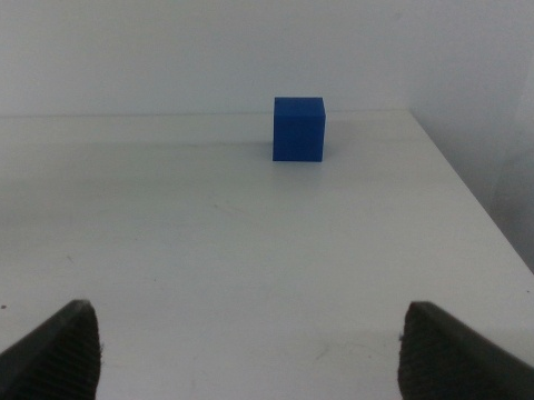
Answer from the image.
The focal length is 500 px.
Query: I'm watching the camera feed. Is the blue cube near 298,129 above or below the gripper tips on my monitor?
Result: above
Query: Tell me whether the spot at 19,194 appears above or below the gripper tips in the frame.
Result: above
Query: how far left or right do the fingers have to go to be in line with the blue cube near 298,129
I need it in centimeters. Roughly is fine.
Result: 7 right
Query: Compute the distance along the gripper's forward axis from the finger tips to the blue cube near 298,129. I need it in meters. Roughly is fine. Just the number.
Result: 0.39
